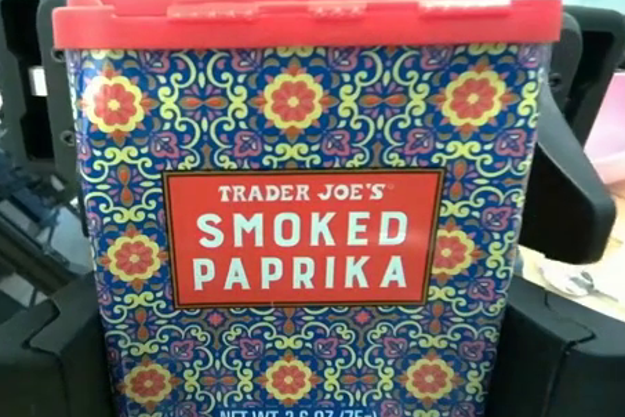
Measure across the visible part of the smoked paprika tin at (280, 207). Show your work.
Actual size ≈ 6.1 cm
Edge pixels: (86, 207), (522, 207)
Size in the image = 522 − 86 = 436 px
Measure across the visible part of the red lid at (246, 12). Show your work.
Actual size ≈ 6.2 cm
Edge pixels: (54, 16), (560, 8)
Size in the image = √((560 − 54)² + (16 − 8)²) = 506 px
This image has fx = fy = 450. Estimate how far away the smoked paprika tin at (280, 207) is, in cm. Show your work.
Depth = focal length × actual size / size in the image = 450 × 6.1 / 436 = 6.3 cm
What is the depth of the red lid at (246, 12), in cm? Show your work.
Depth = focal length × actual size / size in the image = 450 × 6.2 / 506 = 5.5 cm
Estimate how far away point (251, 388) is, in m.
0.074
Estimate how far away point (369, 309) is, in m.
0.069
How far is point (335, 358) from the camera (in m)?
0.072
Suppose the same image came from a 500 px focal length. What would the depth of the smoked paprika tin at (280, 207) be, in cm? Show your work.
Depth = focal length × actual size / size in the image = 500 × 6.1 / 436 = 7.0 cm
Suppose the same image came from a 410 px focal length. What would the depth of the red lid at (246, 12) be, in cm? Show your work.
Depth = focal length × actual size / size in the image = 410 × 6.2 / 506 = 5.0 cm
